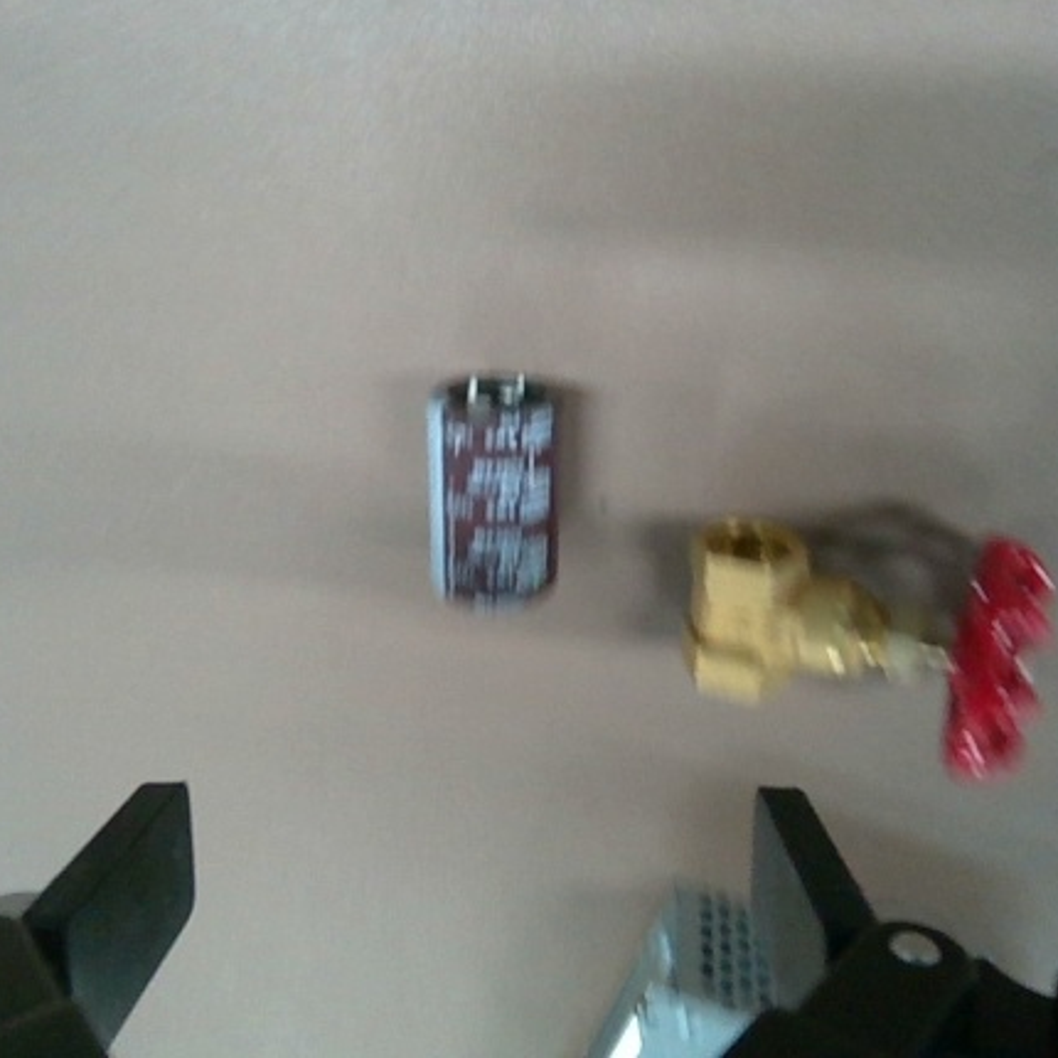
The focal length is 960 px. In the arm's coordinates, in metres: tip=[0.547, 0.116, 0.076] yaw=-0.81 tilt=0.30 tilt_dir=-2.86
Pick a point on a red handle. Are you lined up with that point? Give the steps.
Red handle: at (997, 660)
Spot straight below the gripper: (538, 605)
Gap right in the image ≈ 0.095 m
Gap up in the image ≈ 0.017 m (as if seen from straight overhead; perspective puts the point's pixel below the landing spot)
Image right, in the arm's axes = (cos(yaw), sin(yaw)) = (cos(-0.81), sin(-0.81)) = (0.689, -0.724)
Image up, in the arm's axes = (-sin(yaw), cos(yaw)) = (0.724, 0.689)
Move = gap right × image right + gap up × image up = 0.095 × (0.689, -0.724) + 0.017 × (0.724, 0.689) = (0.078, -0.057) m
New position = tip + move = (0.547, 0.116) + (0.078, -0.057) = (0.625, 0.059) m
Length of the move = √(0.078² + (-0.057)²) = 0.097 m
Lined up (within 0.02 m)? 0.097 ≥ 0.02, so no
